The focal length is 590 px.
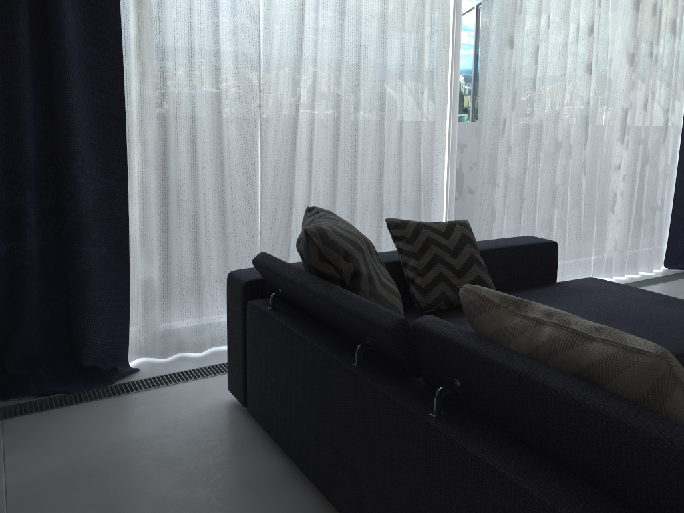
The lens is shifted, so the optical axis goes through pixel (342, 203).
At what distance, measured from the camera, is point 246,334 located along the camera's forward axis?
204 cm

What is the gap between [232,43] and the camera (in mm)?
2577

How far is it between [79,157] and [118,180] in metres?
0.18

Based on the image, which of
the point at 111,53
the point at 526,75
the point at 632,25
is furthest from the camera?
the point at 632,25

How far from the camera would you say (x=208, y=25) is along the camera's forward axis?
8.25ft

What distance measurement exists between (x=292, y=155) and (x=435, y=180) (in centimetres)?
91

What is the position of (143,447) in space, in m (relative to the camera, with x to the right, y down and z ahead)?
(-0.64, 0.78, 1.89)

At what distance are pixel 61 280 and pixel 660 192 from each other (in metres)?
3.92

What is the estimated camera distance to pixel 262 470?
1779mm

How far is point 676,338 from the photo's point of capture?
6.83 ft

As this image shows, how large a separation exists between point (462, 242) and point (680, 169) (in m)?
2.85

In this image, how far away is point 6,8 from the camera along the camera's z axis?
208cm

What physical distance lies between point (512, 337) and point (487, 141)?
2384 millimetres

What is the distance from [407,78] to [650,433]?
2477 millimetres

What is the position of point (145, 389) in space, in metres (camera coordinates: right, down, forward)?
(-0.76, 0.73, 2.30)

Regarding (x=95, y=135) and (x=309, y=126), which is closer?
(x=95, y=135)

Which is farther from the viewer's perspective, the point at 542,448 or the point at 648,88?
the point at 648,88

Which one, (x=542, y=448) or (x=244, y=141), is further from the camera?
(x=244, y=141)

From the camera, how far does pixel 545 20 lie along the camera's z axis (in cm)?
349

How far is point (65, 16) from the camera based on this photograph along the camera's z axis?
7.06ft

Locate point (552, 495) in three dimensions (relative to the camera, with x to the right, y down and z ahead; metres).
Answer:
(0.34, 0.47, 0.96)

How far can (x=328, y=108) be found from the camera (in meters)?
2.87

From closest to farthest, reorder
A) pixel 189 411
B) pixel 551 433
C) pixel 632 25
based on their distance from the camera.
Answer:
1. pixel 551 433
2. pixel 189 411
3. pixel 632 25
